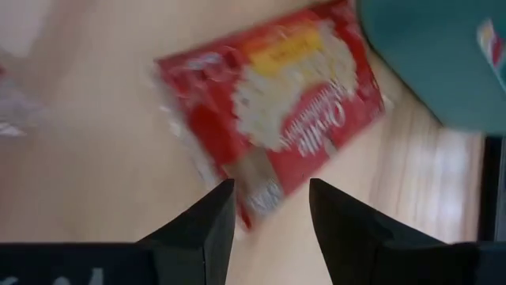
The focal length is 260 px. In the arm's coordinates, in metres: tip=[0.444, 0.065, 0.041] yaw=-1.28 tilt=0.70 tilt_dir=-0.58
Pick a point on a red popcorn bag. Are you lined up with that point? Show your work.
Red popcorn bag: pixel (274, 94)
Going straight down, the gripper lands at: (223, 180)
Offset right in the picture: about 0.025 m
Offset up in the picture: about 0.051 m
Picture right, in the arm's axes = (cos(yaw), sin(yaw)) = (cos(-1.28), sin(-1.28)) = (0.287, -0.958)
Picture up, in the arm's axes = (-sin(yaw), cos(yaw)) = (0.958, 0.287)
Move = offset right * picture right + offset up * picture up = 0.025 * (0.287, -0.958) + 0.051 * (0.958, 0.287) = (0.056, -0.009) m
New position = tip + move = (0.444, 0.065) + (0.056, -0.009) = (0.500, 0.056) m
Distance to move = sqrt(0.056^2 + (-0.009)^2) = 0.057 m
Lined up (within 0.02 m)? 0.057 >= 0.02, so no
